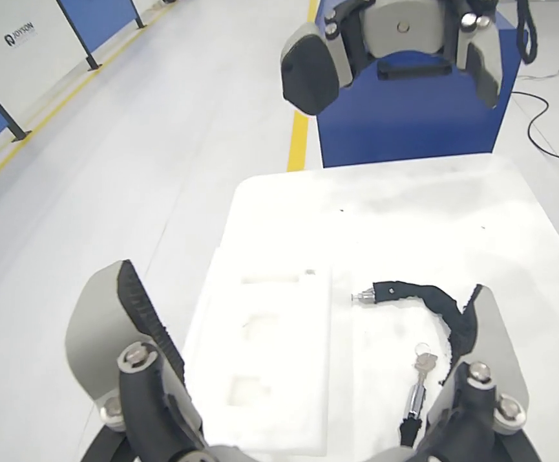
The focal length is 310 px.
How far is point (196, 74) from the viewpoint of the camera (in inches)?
120.86

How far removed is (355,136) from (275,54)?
2.652 metres

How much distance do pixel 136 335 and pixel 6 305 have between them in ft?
6.506

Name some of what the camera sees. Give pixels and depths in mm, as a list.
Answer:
- blue cabinet (407, 119): 672 mm
- white barrier panels (13, 33): 2935 mm

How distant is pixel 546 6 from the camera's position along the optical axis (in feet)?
9.275

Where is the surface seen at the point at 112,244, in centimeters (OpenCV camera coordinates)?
(-86.0, 7.0, 167.1)

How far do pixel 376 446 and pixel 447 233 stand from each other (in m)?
0.367

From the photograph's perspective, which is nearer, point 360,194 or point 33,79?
point 360,194

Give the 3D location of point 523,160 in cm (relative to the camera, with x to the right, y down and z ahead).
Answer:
(125.0, -37.6, 149.3)

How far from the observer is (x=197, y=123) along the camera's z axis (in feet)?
7.822

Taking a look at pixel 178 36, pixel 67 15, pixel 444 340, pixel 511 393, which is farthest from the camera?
pixel 178 36

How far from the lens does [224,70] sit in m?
2.974

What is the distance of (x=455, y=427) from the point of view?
0.207 ft

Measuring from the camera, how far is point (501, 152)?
1571 mm

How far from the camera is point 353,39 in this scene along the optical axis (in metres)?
0.230

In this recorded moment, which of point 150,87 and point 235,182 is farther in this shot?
point 150,87

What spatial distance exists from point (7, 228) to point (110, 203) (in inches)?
28.47

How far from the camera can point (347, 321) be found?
442 mm
